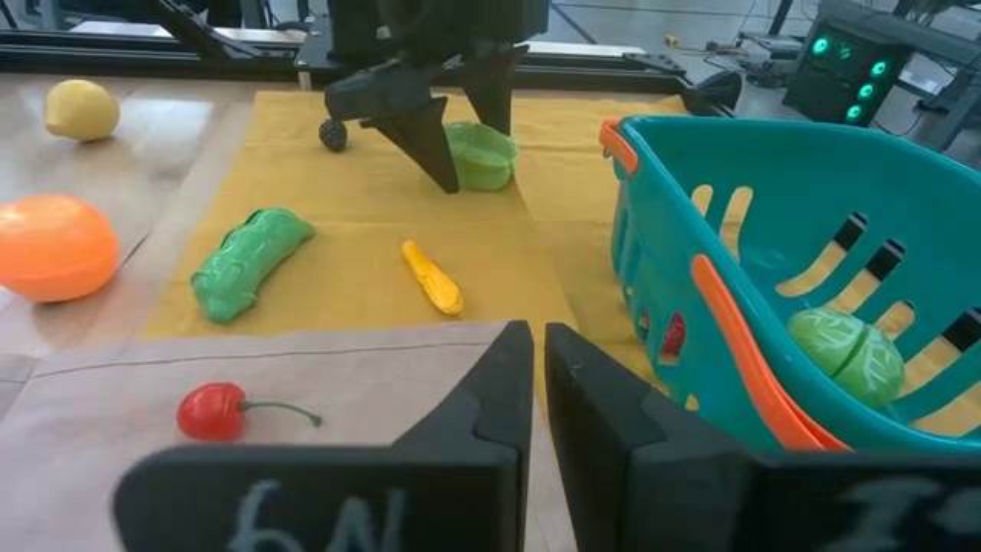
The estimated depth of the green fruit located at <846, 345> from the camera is 9 in.
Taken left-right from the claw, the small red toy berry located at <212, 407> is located 5 in left.
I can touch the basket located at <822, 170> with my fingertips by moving 7 in right, 0 in up and 8 in forward.
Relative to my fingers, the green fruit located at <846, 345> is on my right.
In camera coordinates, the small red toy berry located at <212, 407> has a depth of 8 in.
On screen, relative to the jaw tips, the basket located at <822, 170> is higher.
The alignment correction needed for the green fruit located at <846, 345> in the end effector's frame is 6 in right and 2 in down.
